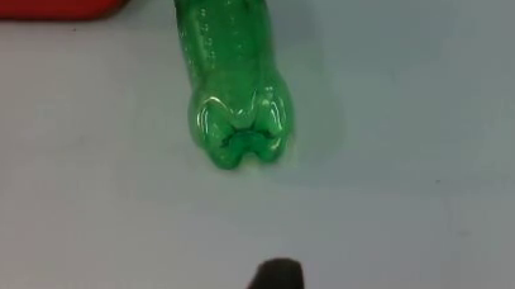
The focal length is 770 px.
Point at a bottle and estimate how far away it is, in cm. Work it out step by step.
Pixel: (239, 113)
Edges: (178, 31), (269, 20)
Size in pixels = √((269 − 178)² + (31 − 20)²) = 92 px
Real size ≈ 5.8 cm
Depth = focal length × real size / size in pixels = 770 × 5.8 / 92 = 48.5 cm
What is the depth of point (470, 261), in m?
0.433
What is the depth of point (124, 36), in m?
0.549
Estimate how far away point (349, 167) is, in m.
0.474
